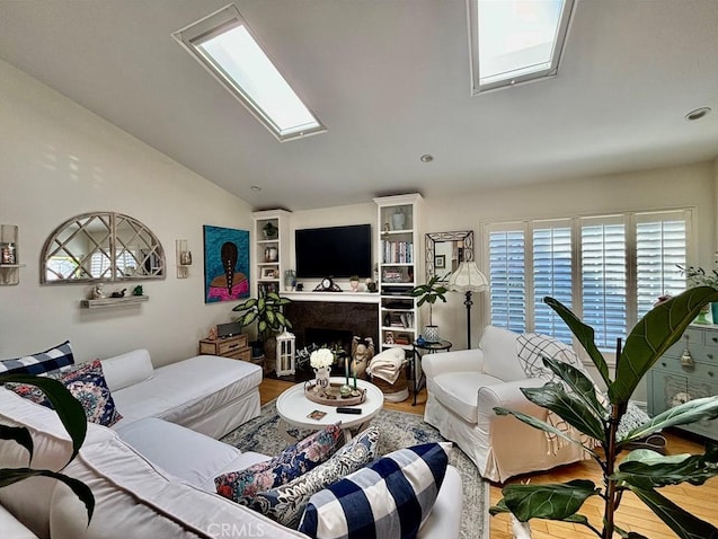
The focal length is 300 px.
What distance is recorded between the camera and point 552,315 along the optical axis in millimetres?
3160

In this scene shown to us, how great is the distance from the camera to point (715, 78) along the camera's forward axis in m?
1.76

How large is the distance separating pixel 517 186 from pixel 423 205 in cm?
106

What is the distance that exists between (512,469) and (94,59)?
13.2 ft

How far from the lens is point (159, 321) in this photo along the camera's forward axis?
317cm

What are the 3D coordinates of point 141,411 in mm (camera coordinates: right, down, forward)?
(-1466, 952, 1996)

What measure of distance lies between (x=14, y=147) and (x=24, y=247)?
755 millimetres

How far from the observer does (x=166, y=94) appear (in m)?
2.36

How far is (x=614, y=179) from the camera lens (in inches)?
117

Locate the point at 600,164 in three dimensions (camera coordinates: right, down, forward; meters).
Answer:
(2.27, -0.99, 2.79)

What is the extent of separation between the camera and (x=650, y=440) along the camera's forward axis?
2.30 m

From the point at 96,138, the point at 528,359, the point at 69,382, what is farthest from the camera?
the point at 96,138

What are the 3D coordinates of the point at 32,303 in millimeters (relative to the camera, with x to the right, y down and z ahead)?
(-2560, 267, 2318)

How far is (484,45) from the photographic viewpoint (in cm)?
181

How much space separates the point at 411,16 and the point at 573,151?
74.7 inches

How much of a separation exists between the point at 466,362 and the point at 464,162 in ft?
6.23

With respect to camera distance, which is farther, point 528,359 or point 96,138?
point 96,138

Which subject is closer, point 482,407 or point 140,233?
point 482,407

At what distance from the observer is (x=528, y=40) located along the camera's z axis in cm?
179

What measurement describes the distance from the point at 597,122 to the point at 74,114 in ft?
14.0

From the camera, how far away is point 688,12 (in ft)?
4.85

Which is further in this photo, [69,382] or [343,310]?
[343,310]

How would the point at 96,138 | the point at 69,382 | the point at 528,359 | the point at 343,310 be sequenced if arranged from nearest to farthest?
1. the point at 69,382
2. the point at 528,359
3. the point at 96,138
4. the point at 343,310
